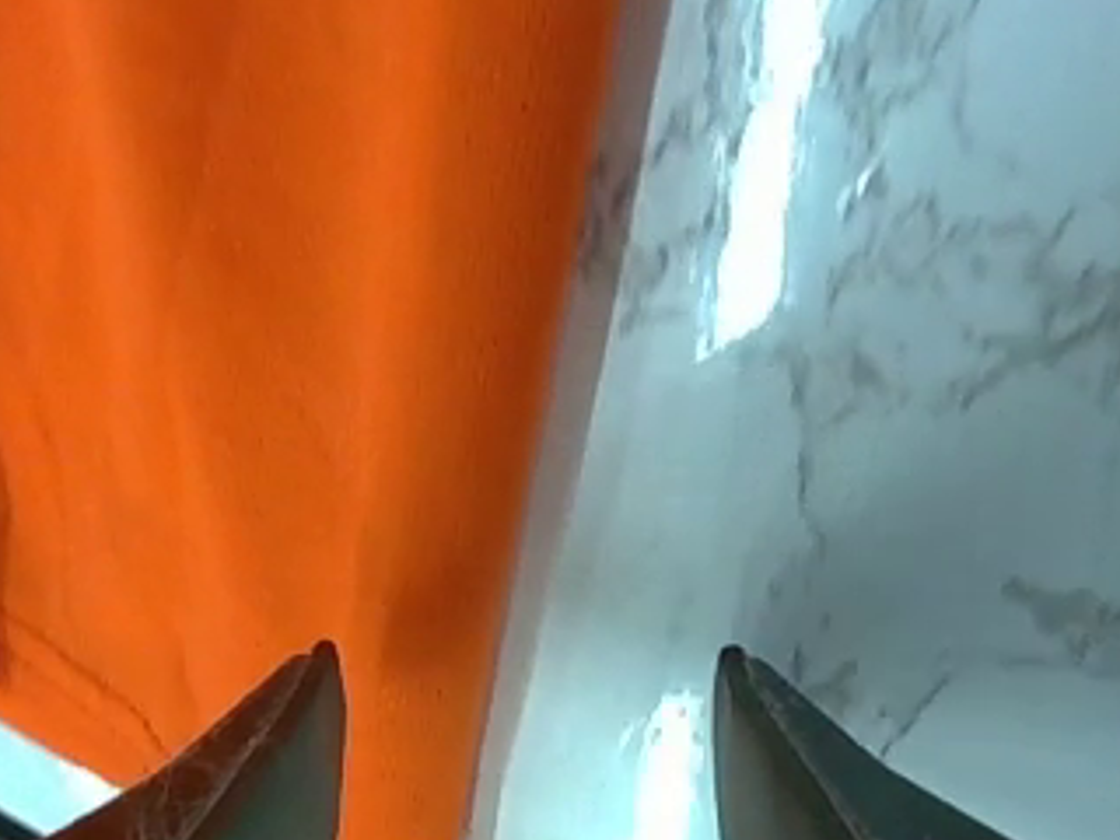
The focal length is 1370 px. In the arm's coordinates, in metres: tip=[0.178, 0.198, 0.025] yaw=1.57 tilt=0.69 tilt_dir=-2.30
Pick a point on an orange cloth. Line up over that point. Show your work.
Orange cloth: at (33, 82)
Spot straight below the gripper: (599, 623)
Error right in the image ≈ -0.077 m
Error up in the image ≈ 0.058 m
Image right, in the arm's axes = (cos(yaw), sin(yaw)) = (cos(1.57), sin(1.57)) = (0.001, 1.000)
Image up, in the arm's axes = (-sin(yaw), cos(yaw)) = (-1.000, 0.001)
Move = error right × image right + error up × image up = -0.077 × (0.001, 1.000) + 0.058 × (-1.000, 0.001) = (-0.058, -0.077) m
Goal = tip + move = (0.178, 0.198) + (-0.058, -0.077) = (0.120, 0.121) m
Distance to move = √((-0.058)² + (-0.077)²) = 0.096 m
Lined up before the move (within 0.02 m)? 0.096 ≥ 0.02, so no
